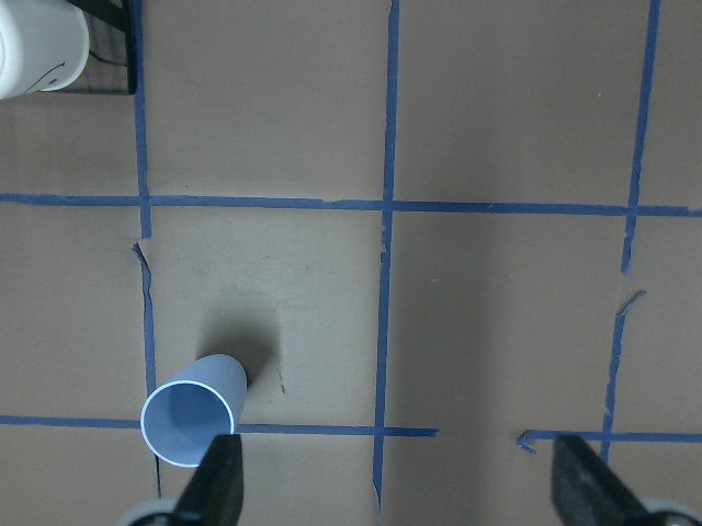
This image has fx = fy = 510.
Give me the side offset to the light blue cup located at column 195, row 408, measured from the fingertips. Answer: 173mm left
How much more forward travel do the fingers need to be level with the light blue cup located at column 195, row 408? Answer: 335mm
